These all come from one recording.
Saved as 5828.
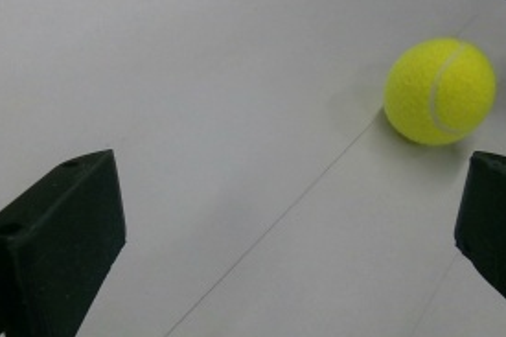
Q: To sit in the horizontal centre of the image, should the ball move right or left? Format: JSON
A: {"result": "left"}
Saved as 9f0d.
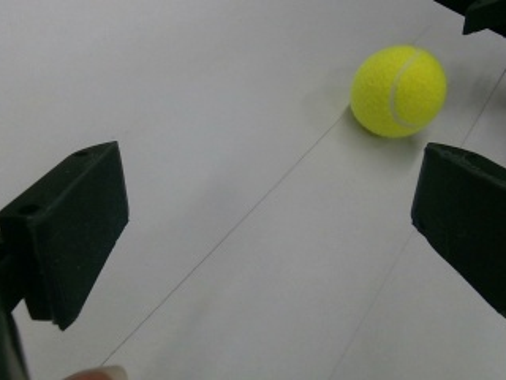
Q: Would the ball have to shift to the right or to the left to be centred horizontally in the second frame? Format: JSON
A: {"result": "left"}
